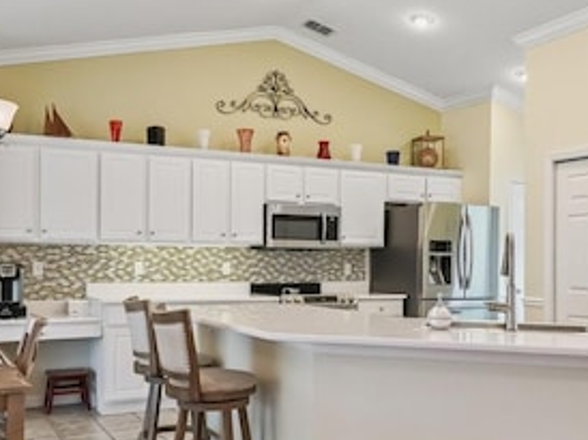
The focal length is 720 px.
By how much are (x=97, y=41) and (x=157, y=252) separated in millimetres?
1832

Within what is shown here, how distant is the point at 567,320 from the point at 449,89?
2922 mm

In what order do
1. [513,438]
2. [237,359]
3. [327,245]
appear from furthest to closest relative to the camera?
1. [327,245]
2. [237,359]
3. [513,438]

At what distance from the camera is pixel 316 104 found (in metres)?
7.12

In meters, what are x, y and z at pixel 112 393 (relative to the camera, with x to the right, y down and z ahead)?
(-1.40, 1.34, 5.40)

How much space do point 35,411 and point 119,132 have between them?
2354 millimetres

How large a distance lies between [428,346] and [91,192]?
142 inches

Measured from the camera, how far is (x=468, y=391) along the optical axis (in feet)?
9.94

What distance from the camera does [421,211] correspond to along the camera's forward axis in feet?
22.4

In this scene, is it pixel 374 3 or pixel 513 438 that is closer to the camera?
pixel 513 438

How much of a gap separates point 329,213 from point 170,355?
342 cm

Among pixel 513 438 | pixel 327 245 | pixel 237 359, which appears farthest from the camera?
pixel 327 245

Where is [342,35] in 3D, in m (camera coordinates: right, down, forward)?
(0.44, -1.69, 6.72)

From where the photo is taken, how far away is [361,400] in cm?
317

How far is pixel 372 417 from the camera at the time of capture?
10.3 feet

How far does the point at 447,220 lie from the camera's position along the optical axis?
6.82 meters

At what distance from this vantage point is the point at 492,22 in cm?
577

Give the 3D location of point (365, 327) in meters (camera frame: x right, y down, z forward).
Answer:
(0.35, 0.52, 3.45)

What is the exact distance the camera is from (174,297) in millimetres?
6165

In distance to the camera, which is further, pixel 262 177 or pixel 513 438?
pixel 262 177

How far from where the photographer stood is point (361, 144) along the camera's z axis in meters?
7.32

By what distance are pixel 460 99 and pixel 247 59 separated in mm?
2299

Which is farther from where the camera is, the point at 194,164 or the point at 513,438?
the point at 194,164
